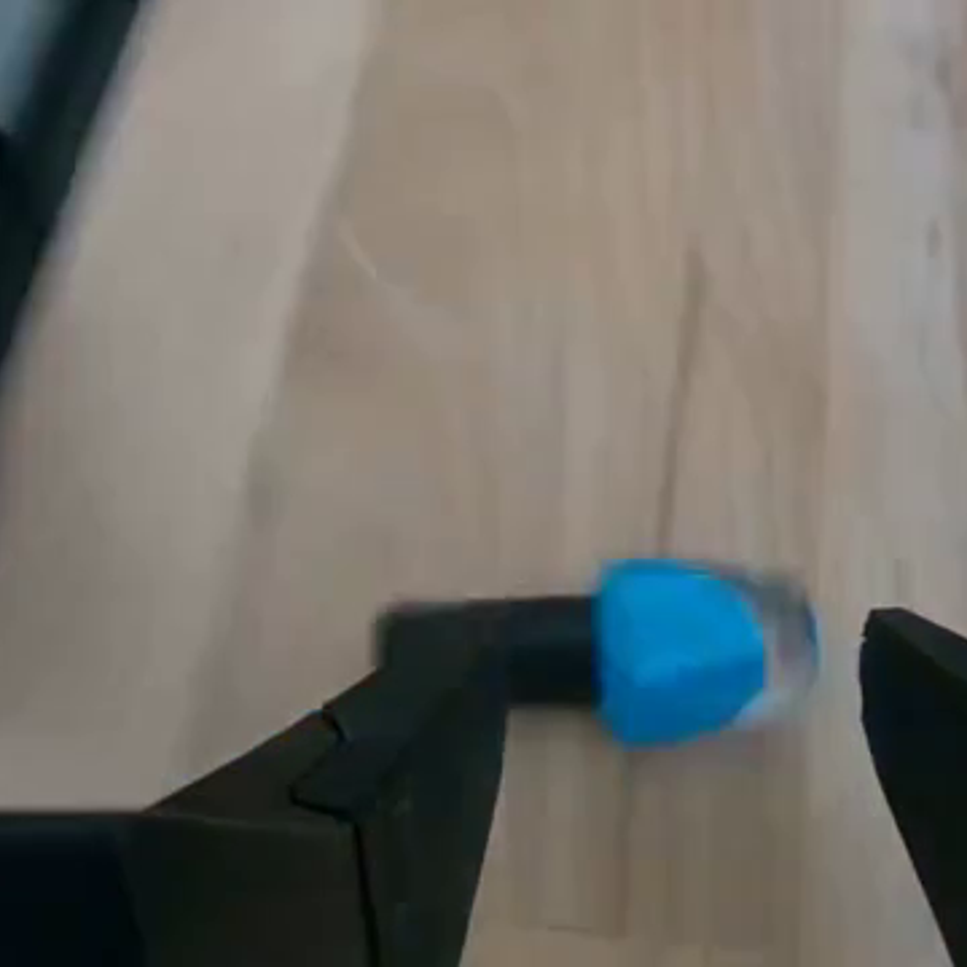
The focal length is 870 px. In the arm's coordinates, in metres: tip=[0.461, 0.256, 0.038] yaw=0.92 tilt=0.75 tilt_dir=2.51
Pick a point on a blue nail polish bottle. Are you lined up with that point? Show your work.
Blue nail polish bottle: pixel (678, 646)
Where the gripper would land if it went straight down: (677, 645)
Offset right in the picture ≈ 0.000 m
Offset up in the picture ≈ 0.000 m
Picture right, in the arm's axes = (cos(yaw), sin(yaw)) = (cos(0.92), sin(0.92)) = (0.606, 0.796)
Picture up, in the arm's axes = (-sin(yaw), cos(yaw)) = (-0.796, 0.606)
Move = offset right × picture right + offset up × picture up = 0.000 × (0.606, 0.796) + 0.000 × (-0.796, 0.606) = (0.000, 0.000) m
Target = tip + move = (0.461, 0.256) + (0.000, 0.000) = (0.461, 0.256) m
Distance to move = √(0.000² + 0.000²) = 0.000 m
Lined up (within 0.02 m)? 0.000 < 0.02, so yes
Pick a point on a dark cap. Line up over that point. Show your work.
Dark cap: pixel (551, 648)
Where the gripper would land if it went straight down: (677, 645)
Offset right in the picture ≈ -0.017 m
Offset up in the picture ≈ -0.001 m
Picture right, in the arm's axes = (cos(yaw), sin(yaw)) = (cos(0.92), sin(0.92)) = (0.606, 0.796)
Picture up, in the arm's axes = (-sin(yaw), cos(yaw)) = (-0.796, 0.606)
Move = offset right × picture right + offset up × picture up = -0.017 × (0.606, 0.796) + (-0.001) × (-0.796, 0.606) = (-0.010, -0.014) m
Target = tip + move = (0.461, 0.256) + (-0.010, -0.014) = (0.451, 0.242) m
Distance to move = √((-0.010)² + (-0.014)²) = 0.017 m
Already lined up (within 0.02 m)? 0.017 < 0.02, so yes
